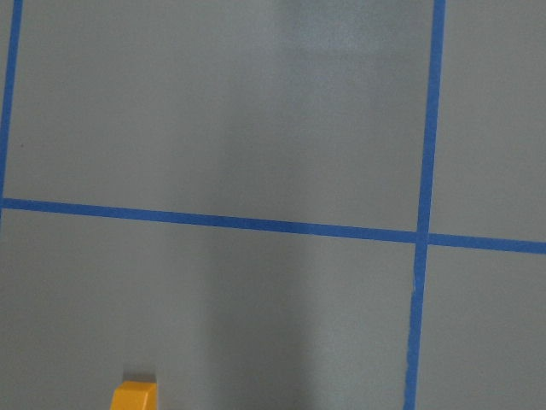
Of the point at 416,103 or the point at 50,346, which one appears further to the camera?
the point at 50,346

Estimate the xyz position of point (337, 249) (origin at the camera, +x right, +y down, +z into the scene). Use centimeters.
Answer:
(5.6, 4.1, 34.7)

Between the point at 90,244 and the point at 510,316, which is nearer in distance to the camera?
the point at 510,316

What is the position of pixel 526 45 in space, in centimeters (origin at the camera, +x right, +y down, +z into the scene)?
(21.4, -13.4, 33.3)

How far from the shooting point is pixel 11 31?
1.261 feet

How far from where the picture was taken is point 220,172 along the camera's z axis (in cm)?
36.0

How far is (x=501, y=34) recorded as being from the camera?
1.101 ft

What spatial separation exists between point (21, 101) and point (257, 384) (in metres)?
0.350

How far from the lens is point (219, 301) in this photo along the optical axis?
358mm

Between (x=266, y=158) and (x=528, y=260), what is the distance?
9.39 inches

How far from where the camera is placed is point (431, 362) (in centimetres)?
33.7

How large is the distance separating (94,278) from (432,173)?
1.058ft

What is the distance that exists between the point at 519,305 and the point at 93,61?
43.9cm

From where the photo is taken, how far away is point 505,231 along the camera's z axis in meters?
0.332

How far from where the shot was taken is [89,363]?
370 millimetres

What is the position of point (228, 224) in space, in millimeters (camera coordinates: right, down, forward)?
(-42, 19, 359)

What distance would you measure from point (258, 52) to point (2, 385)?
401mm

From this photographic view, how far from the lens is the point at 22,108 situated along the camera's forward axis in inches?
15.04

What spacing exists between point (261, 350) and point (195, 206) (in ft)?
0.469

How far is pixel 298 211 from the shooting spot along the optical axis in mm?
352
